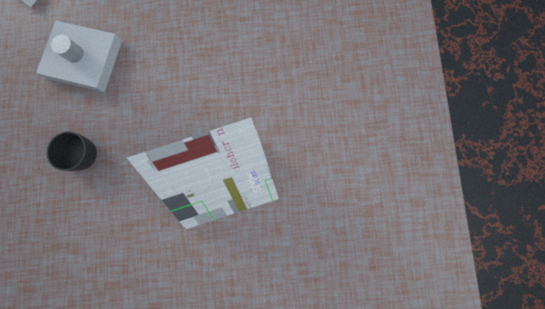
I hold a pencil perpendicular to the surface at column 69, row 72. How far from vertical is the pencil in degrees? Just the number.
0
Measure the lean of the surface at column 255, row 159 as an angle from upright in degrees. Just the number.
35
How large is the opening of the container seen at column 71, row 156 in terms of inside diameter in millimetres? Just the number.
43
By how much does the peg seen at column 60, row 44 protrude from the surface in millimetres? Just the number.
25
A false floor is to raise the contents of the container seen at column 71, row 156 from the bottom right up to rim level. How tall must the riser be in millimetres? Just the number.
23
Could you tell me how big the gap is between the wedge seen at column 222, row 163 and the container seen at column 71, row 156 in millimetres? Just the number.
92
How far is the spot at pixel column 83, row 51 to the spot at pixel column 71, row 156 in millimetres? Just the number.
133
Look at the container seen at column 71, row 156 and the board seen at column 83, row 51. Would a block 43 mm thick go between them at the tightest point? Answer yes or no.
Yes.
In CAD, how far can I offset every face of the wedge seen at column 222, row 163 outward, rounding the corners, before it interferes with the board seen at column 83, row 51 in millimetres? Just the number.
135
